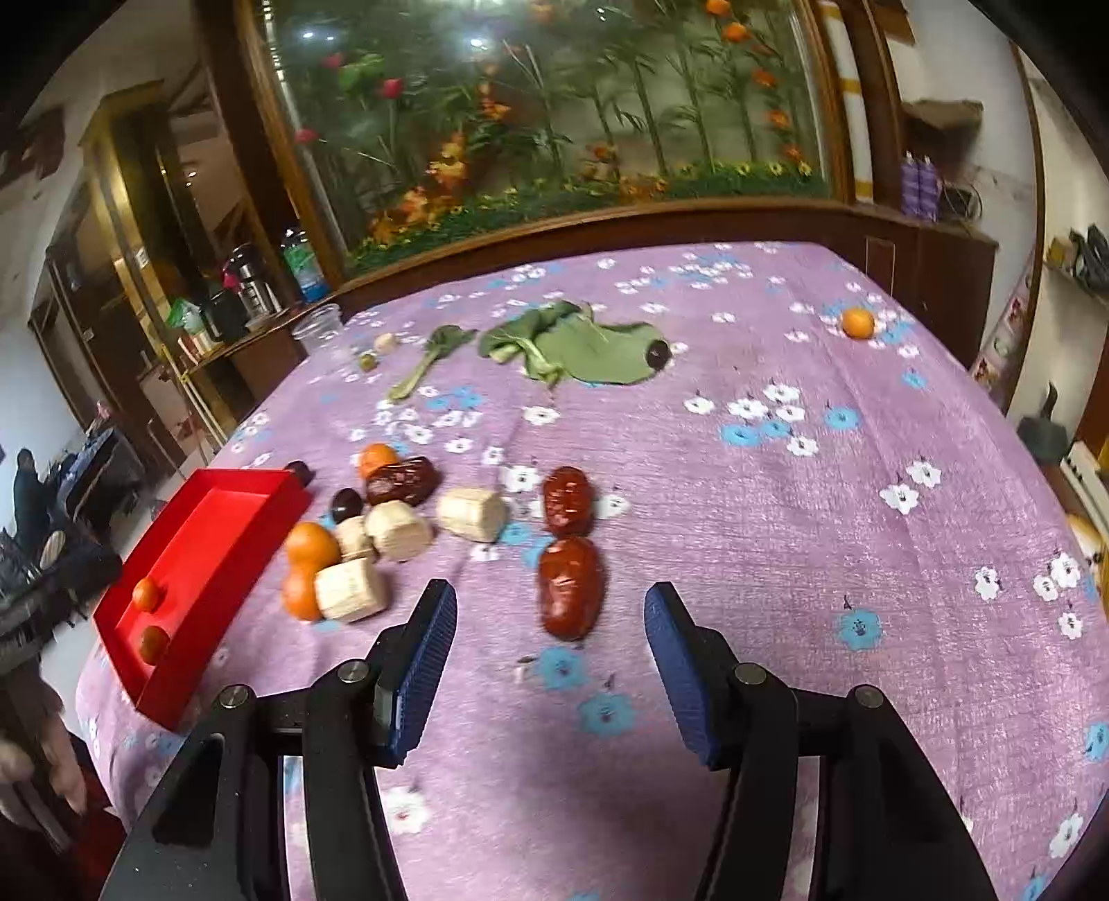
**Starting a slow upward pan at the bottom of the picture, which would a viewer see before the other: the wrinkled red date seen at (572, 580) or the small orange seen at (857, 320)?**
The wrinkled red date

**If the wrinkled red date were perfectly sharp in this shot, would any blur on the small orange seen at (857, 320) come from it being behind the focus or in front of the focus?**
Behind the focus

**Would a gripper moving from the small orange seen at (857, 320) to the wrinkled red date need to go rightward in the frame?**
No

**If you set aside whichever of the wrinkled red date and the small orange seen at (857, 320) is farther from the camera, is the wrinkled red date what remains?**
Yes

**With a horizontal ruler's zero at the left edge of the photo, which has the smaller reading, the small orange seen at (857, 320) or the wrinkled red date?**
The wrinkled red date

